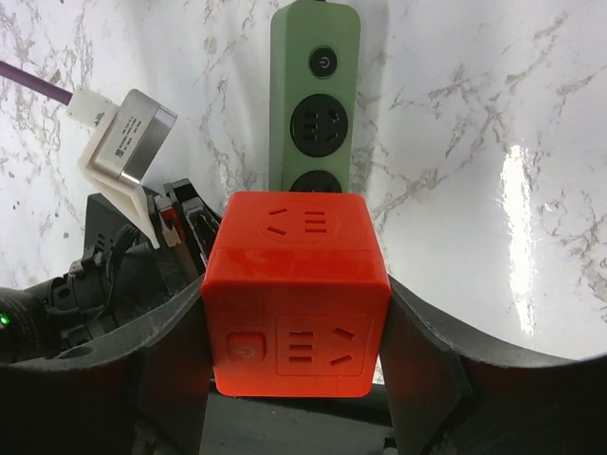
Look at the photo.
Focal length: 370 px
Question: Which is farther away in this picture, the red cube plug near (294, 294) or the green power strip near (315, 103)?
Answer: The green power strip

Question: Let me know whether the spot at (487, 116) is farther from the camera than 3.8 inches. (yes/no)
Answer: Yes

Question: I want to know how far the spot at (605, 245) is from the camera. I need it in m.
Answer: 0.211 meters

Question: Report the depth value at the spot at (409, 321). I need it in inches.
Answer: 3.8 inches

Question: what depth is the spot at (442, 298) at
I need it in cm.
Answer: 25.8 centimeters

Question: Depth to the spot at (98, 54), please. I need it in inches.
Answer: 13.1 inches

